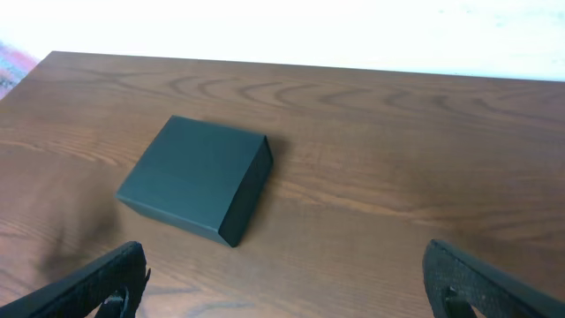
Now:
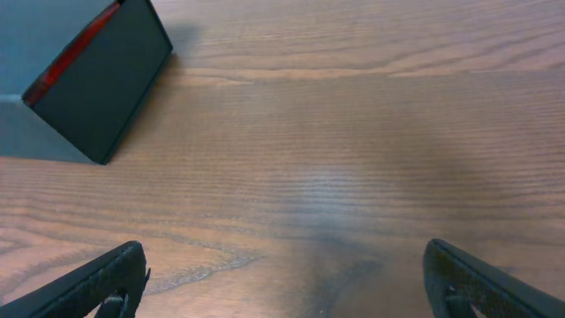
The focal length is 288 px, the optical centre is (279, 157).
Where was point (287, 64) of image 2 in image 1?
[348, 195]
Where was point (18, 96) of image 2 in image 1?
[216, 230]
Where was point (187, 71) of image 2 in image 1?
[283, 183]
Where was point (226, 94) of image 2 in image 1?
[308, 211]
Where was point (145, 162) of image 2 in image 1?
[259, 252]
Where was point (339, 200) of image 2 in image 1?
[367, 304]
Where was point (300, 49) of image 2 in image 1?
[358, 183]
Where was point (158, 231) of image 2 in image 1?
[269, 299]
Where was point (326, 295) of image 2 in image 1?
out of view
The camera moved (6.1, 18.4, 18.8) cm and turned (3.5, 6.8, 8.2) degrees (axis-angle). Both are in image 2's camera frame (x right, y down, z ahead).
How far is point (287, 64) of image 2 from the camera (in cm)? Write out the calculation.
Same point in image 1: (348, 195)
Lens distortion: small
Without the rotation = (348, 195) rotated by (-3.5, -6.8, -8.2) degrees = (319, 204)
Parallax in y = 204 − 64 = 140 px
Pixels from centre = 204 − 157 = 47 px
Depth = (focal length × move down − pixels from centre × move ahead) / parallax = (288 × 18.4 − 47 × 18.8) / 140 = (5299.2 − 883.6) / 140 = 4415.6 / 140 = 31.5 cm
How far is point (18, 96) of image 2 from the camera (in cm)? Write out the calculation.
Same point in image 1: (216, 230)
Lens distortion: small
Without the rotation = (216, 230) rotated by (-3.5, -6.8, -8.2) degrees = (191, 263)
Parallax in x = 191 − 18 = 173 px
Pixels from centre = 191 − 279 = -88 px
Depth = (focal length × move right − pixels from centre × move ahead) / parallax = (288 × 6.1 − (-88) × 18.8) / 173 = (1756.8 − (-1654.4)) / 173 = 3411.2 / 173 = 19.7 cm
